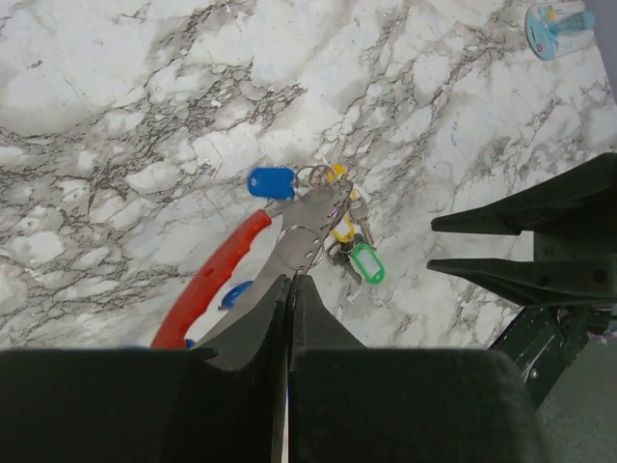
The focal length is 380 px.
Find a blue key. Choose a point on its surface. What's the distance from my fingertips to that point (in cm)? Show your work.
Where the fingertips would meet: pixel (293, 283), depth ≈ 14.9 cm
Blue key: pixel (268, 182), depth ≈ 33.9 cm
Ahead = object depth - fingertip depth = 33.9 - 14.9 = 19.0 cm
Right of the fingertips ≈ -3.2 cm
Down from the fingertips ≈ -6.7 cm
Distance = √(ahead² + right² + down²) = √(19.0² + (-3.2)² + (-6.7)²) = 20.4 cm
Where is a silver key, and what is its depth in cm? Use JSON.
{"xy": [359, 209], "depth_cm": 38.6}
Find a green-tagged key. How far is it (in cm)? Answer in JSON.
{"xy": [364, 258], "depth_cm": 38.6}
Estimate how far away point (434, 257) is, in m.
0.44
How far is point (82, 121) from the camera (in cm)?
27.7
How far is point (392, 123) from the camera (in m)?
0.41
